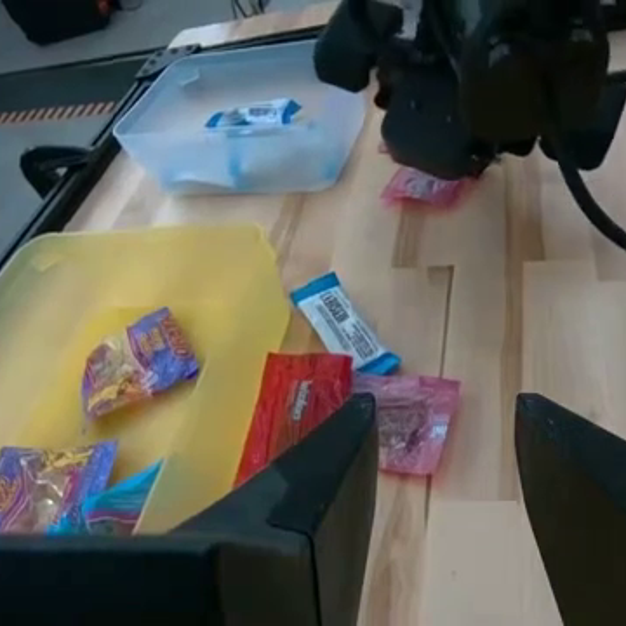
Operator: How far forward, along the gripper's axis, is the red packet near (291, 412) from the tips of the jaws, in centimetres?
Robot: approx. 17.1 centimetres
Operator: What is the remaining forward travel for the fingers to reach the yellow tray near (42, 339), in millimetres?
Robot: approx. 263 millimetres
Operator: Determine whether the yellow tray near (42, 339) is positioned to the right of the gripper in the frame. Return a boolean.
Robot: false
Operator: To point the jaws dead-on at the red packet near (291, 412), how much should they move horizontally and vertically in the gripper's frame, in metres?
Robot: 0.067 metres to the left; 0.096 metres down
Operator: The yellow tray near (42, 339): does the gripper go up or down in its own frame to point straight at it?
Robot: down
